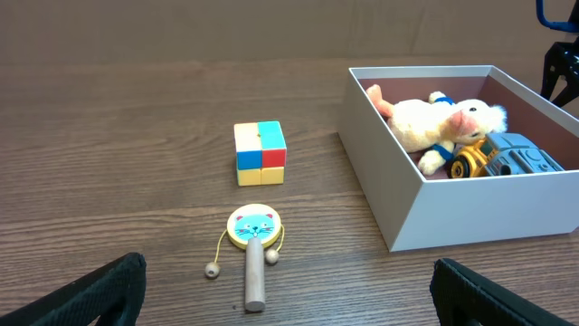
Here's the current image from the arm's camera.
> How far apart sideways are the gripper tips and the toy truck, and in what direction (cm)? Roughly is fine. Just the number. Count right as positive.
+20
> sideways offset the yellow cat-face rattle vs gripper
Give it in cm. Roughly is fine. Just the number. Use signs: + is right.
-3
